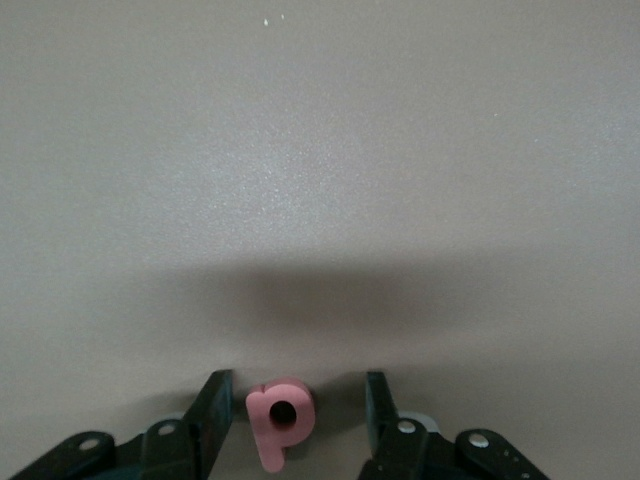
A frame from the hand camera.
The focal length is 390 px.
<question>Camera-to-point <497, 336> range? Answer in inches. Tell me briefly.</question>
<answer>I'd say 6.3 in.</answer>
<question>Depth estimate for point <450, 329>, please. Answer in inches. Tell me briefly.</question>
<answer>It's about 6.2 in away.</answer>
<question>What is the distance between the camera and point <162, 342>? Answer in inches. Tell me briefly.</question>
<answer>It's 6.0 in away.</answer>
<question>Report the depth value at point <473, 117>. Answer in inches. Tell me briefly.</question>
<answer>Estimated at 6.3 in.</answer>
<question>please estimate depth for point <300, 326>
Answer in inches. Tell me briefly.</question>
<answer>It's 6.1 in away.</answer>
<question>how far away is point <440, 168> from the camera in this shot
Answer in inches. Tell me briefly.</question>
<answer>6.2 in from the camera.</answer>
